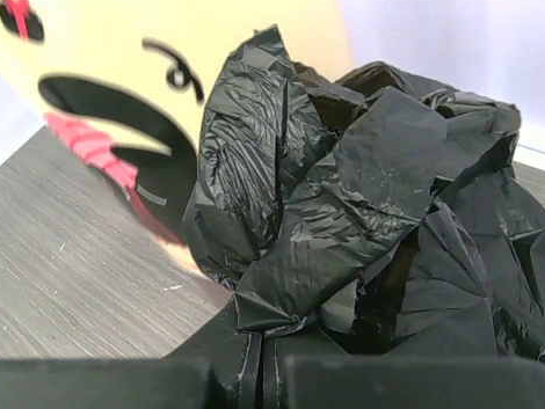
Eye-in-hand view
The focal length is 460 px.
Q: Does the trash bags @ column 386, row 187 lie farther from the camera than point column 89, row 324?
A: no
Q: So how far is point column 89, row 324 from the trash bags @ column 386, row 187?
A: 49.8 cm
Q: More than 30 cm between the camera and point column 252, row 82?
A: no
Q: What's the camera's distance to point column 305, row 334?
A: 9.3 cm
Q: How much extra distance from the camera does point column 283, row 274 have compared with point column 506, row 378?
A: 6.2 cm
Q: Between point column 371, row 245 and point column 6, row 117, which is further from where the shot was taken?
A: point column 6, row 117
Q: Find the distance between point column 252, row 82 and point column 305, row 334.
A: 6.4 cm
